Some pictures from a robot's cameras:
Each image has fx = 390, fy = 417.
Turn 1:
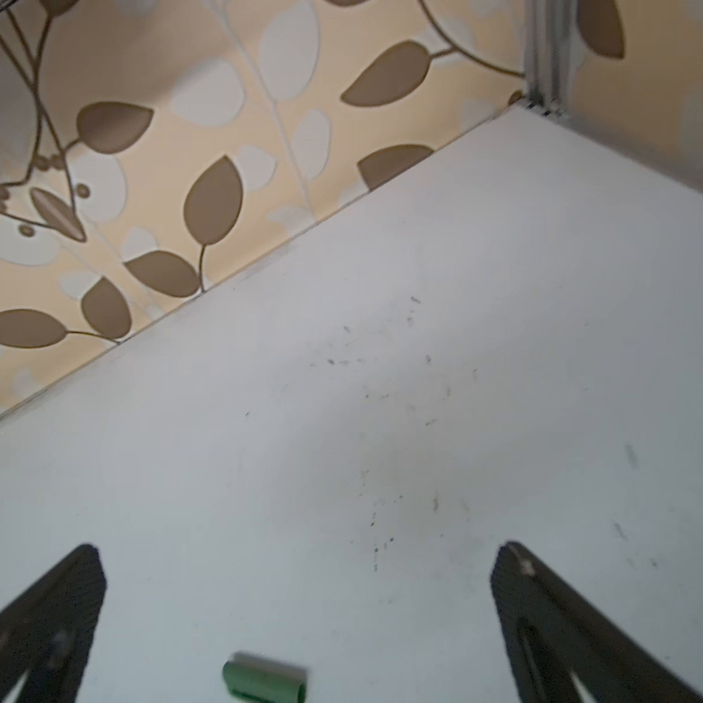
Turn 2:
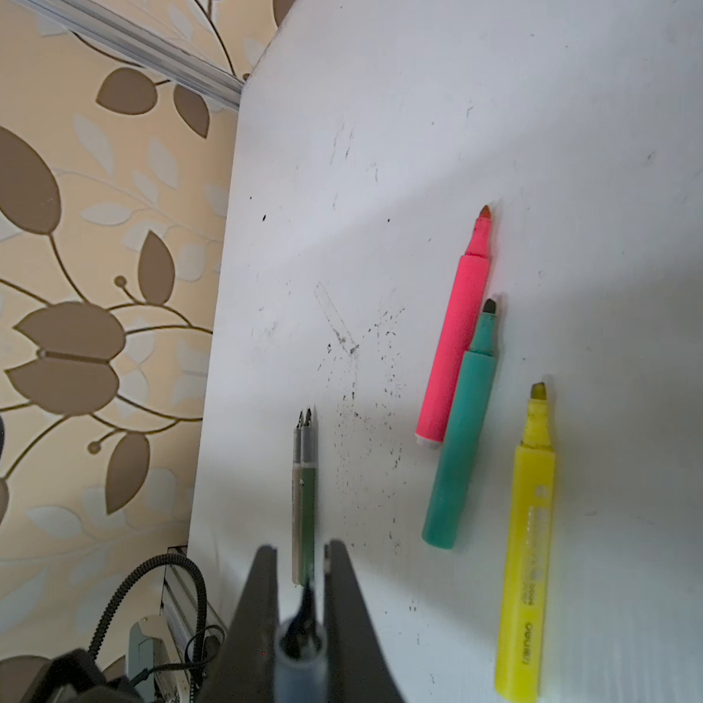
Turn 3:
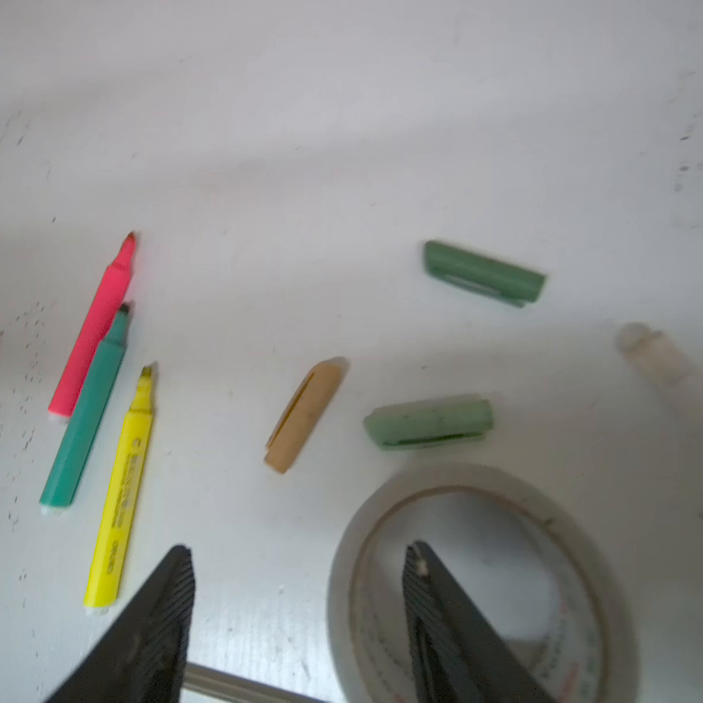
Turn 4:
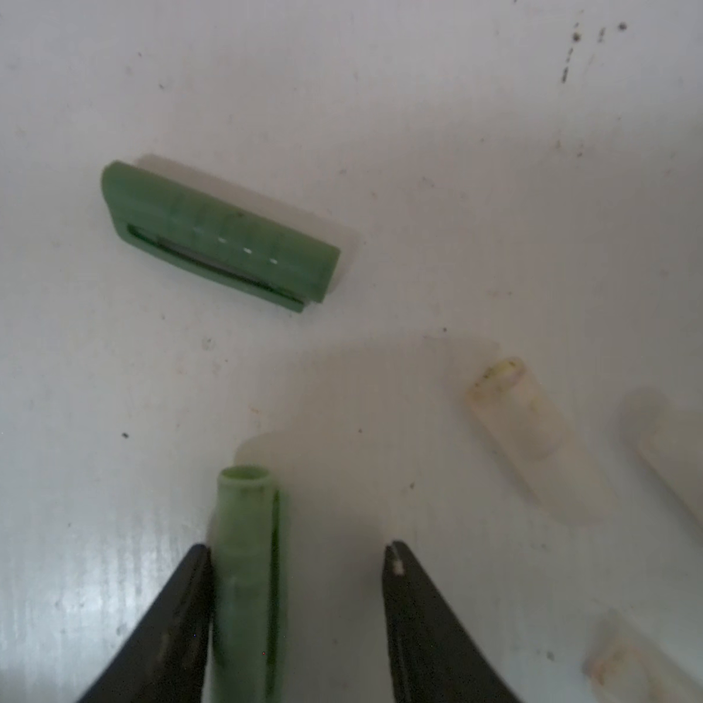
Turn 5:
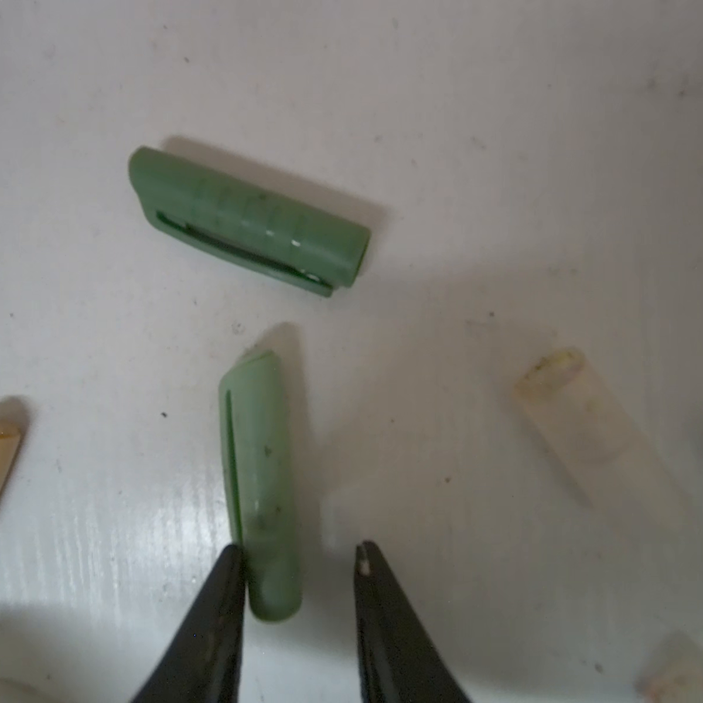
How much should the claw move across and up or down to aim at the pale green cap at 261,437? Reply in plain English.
The planar move that aligns the end effector with the pale green cap at 261,437 is 0.7 cm left and 2.7 cm up.
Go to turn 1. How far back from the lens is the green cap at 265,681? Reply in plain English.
The z-distance from the camera to the green cap at 265,681 is 24.5 cm.
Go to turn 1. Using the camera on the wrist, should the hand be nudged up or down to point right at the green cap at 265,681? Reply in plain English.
Pointing the TCP at the green cap at 265,681 means moving it in the image down.
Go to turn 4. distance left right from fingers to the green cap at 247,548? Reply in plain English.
Centering the tool tip on the green cap at 247,548 calls for a sideways translation of 1.0 cm left.
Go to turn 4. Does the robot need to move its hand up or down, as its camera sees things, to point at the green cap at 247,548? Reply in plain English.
Aiming the end effector at the green cap at 247,548 requires, in the camera image, a move up.
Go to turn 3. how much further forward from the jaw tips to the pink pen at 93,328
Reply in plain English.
The approach depth from the fingertips to the pink pen at 93,328 is about 16.4 cm.
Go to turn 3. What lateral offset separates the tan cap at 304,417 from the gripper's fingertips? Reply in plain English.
To be in line with the tan cap at 304,417, the fingertips should slide 0.5 cm right.
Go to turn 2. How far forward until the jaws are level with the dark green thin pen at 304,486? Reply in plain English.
The along-axis distance from the fingertips to the dark green thin pen at 304,486 works out to 16.5 cm.
